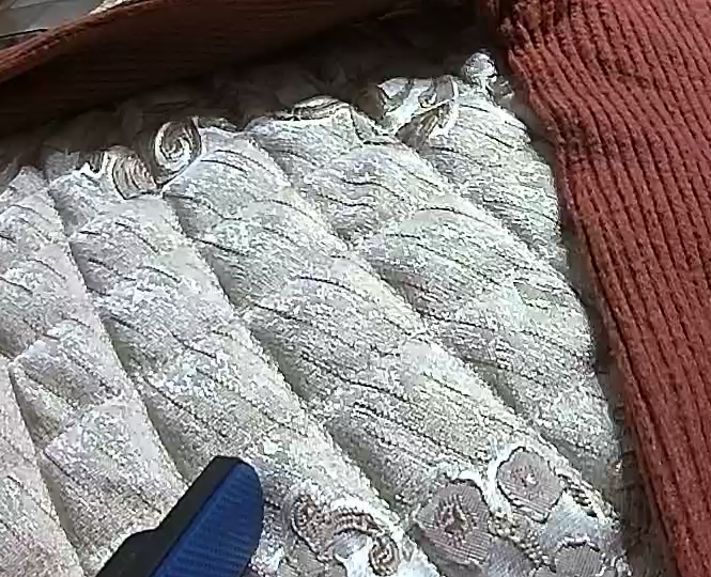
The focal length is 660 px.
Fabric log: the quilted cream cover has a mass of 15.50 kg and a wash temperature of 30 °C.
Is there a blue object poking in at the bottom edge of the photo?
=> Yes, a blue and black object shows at the bottom edge.
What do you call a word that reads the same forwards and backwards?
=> A palindrome
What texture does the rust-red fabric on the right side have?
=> Ribbed, with raised lines
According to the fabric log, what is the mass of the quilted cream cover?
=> The quilted cream cover has a mass of 15.50 kg.
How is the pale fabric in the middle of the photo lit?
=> Brightly, by strong light
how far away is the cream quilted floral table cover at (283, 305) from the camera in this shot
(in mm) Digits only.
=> 148
